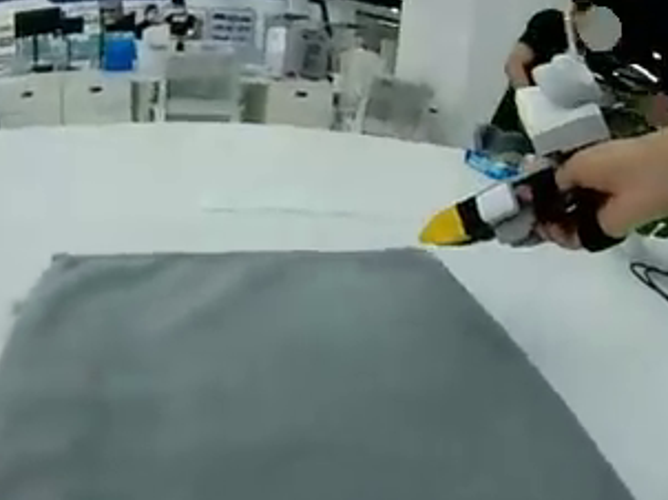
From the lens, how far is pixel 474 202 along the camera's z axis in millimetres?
373

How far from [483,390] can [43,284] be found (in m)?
0.34

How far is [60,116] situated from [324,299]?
2578 millimetres

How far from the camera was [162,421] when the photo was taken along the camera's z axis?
0.720 ft

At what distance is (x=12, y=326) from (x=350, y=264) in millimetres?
295

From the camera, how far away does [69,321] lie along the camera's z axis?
0.28 m

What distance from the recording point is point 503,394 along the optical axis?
0.30 metres

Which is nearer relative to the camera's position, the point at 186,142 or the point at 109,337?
the point at 109,337

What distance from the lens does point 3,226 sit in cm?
39.7

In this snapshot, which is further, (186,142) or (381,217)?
(186,142)

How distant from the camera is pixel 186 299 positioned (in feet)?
1.09

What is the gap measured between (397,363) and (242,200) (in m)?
0.32

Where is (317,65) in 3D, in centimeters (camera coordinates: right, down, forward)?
(-6.1, -146.3, 354.1)

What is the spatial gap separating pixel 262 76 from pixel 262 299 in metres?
2.87

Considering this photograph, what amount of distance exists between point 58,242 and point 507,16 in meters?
3.61

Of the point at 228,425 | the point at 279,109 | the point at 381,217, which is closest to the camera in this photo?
the point at 228,425

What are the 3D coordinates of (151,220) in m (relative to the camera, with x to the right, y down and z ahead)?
(-0.186, -0.034, 0.460)

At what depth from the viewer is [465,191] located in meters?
0.85

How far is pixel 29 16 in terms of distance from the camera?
4.37m

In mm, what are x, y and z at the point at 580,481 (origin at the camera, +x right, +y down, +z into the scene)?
(165, 130, 240)

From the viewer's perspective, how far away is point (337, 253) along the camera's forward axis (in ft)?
1.51

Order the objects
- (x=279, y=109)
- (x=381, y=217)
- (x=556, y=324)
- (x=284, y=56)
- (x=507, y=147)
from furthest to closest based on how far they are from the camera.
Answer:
1. (x=284, y=56)
2. (x=279, y=109)
3. (x=507, y=147)
4. (x=381, y=217)
5. (x=556, y=324)

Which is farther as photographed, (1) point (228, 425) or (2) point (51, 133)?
(2) point (51, 133)
